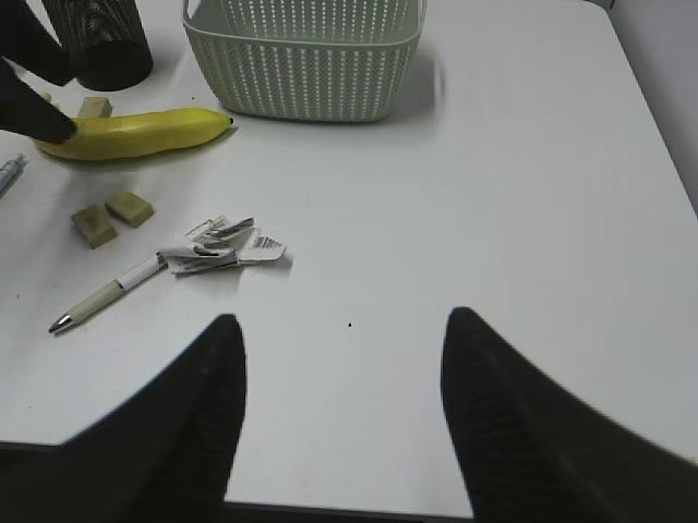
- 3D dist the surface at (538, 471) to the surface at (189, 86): 54.3 centimeters.
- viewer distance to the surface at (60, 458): 6.8 centimeters.
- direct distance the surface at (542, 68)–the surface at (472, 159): 16.8 centimeters.
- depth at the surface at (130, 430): 7.4 centimeters.
